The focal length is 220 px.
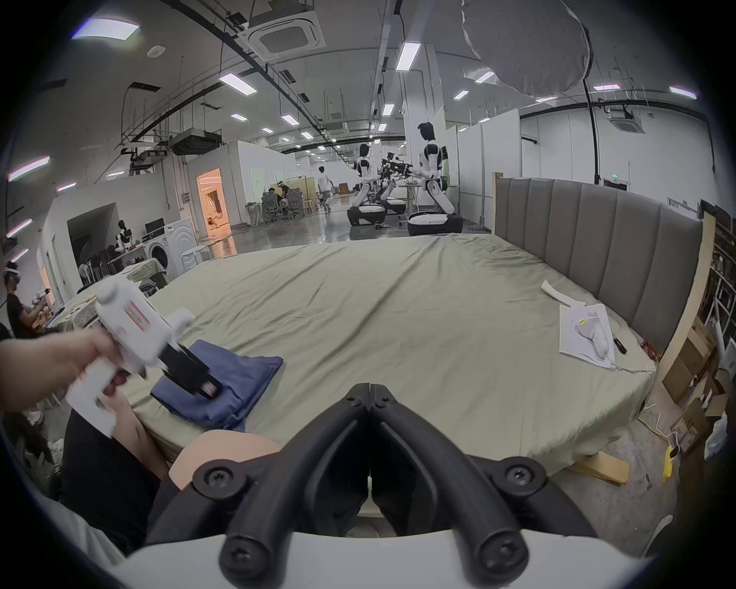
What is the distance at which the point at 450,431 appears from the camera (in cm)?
24.8

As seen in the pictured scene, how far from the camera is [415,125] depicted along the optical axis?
4.849m

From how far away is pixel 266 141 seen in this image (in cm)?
669.7

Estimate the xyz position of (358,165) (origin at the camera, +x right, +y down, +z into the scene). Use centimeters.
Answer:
(-16.6, -237.0, 355.2)

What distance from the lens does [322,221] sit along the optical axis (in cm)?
553.4

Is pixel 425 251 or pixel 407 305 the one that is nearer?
pixel 407 305

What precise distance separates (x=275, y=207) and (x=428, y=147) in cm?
592.1

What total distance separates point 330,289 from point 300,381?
355 millimetres

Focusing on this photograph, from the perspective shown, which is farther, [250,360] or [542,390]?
[250,360]

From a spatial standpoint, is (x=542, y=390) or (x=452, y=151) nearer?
(x=542, y=390)

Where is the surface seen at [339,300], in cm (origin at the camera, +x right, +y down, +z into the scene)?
(-7.9, 1.5, 59.8)

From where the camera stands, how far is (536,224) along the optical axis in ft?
2.411

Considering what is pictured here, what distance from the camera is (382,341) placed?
0.432m

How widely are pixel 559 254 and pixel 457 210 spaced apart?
402.8 centimetres

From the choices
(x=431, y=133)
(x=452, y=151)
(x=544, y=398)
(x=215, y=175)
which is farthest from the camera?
(x=215, y=175)

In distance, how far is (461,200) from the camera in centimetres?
391.0

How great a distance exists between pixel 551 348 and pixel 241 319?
758 mm

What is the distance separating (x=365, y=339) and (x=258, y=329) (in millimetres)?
269

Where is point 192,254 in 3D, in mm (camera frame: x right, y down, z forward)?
(-2044, -468, 1978)

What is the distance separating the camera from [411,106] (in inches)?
179.55

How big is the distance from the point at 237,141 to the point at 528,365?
8578 millimetres

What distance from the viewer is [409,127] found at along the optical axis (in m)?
4.909

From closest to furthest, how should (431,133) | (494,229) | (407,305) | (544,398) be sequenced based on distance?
1. (544,398)
2. (407,305)
3. (494,229)
4. (431,133)
